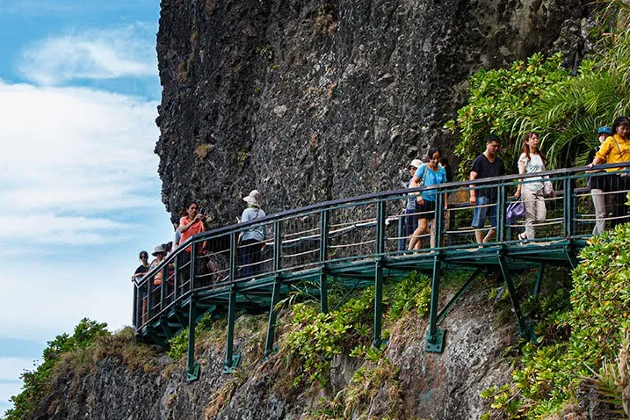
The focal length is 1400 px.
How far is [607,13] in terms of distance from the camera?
23555mm

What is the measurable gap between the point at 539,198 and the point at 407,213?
246 centimetres

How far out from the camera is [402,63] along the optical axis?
24873 mm

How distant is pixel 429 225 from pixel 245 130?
11787 mm

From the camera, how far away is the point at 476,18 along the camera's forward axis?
2435 centimetres

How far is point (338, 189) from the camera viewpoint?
2623cm

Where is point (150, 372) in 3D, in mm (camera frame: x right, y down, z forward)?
(-3408, 3363, 28885)

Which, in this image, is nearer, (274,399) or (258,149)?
(274,399)

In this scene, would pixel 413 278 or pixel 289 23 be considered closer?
pixel 413 278

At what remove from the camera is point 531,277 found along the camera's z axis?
18.5m

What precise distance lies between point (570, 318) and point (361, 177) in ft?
31.9

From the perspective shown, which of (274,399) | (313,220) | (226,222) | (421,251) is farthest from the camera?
(226,222)

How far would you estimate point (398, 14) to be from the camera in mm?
25348

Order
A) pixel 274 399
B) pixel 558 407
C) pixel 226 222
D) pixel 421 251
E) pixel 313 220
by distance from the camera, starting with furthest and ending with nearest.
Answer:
pixel 226 222 → pixel 313 220 → pixel 274 399 → pixel 421 251 → pixel 558 407

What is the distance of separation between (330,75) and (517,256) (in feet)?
36.1

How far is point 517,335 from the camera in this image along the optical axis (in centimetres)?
1772

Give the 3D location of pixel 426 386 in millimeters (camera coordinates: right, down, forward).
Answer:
(1473, 2327, 18516)

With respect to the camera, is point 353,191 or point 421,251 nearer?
point 421,251

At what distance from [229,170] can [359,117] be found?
6883 mm

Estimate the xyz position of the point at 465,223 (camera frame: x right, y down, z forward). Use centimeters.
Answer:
(239, 22, 2227)

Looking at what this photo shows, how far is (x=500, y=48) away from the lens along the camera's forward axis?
24.2 m

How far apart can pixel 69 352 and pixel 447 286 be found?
19.4 m

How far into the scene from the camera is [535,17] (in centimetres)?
2422
